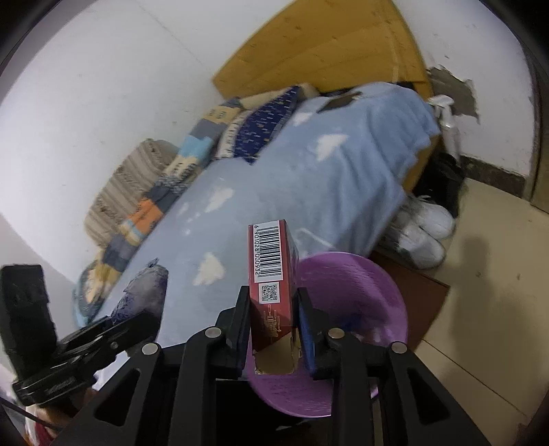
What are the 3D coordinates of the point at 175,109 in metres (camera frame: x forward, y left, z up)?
(1.168, 0.661, 0.879)

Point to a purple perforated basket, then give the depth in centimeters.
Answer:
[360, 274], 25.6 centimeters

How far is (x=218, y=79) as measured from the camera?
3.615ft

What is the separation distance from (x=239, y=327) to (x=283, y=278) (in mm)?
37

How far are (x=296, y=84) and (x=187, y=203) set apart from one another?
718 millimetres

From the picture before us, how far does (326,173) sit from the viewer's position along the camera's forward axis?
0.385 metres

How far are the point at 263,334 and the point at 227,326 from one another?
22mm

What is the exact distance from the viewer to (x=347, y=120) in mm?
409

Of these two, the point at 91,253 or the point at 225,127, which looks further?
the point at 91,253

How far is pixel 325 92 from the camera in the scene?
0.658 m

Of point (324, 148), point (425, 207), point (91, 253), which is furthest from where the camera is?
point (91, 253)

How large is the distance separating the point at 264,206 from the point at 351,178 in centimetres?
19.3

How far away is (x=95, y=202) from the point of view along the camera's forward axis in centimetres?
101.9

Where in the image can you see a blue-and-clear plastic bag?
(148, 288)

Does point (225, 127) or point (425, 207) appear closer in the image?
point (425, 207)

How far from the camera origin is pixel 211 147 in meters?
1.007

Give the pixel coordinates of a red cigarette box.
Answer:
(271, 274)

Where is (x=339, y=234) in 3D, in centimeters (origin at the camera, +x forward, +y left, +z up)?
(34.0, -11.5, 0.2)

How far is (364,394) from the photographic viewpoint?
4.8 cm

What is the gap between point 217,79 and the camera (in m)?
1.108
